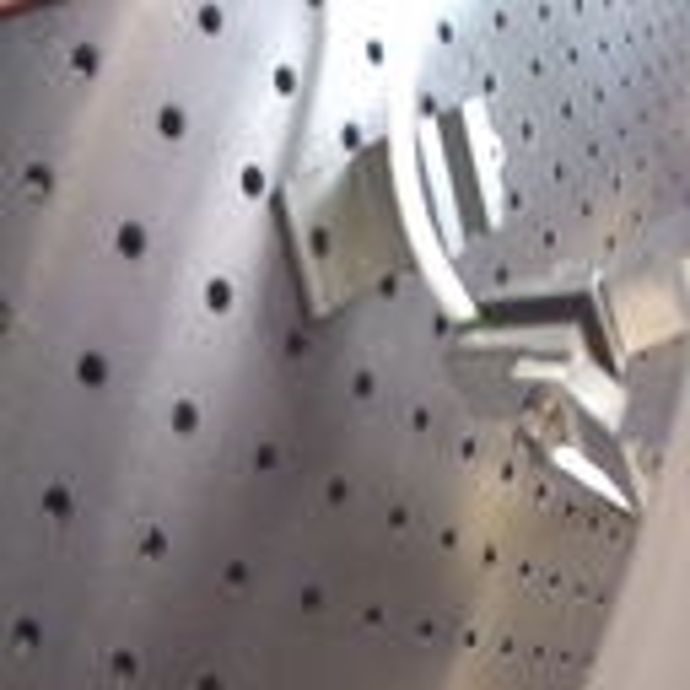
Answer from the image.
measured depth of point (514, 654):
21.5 centimeters.
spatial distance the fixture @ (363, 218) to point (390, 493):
6.3 centimeters.
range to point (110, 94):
12.0 centimeters.
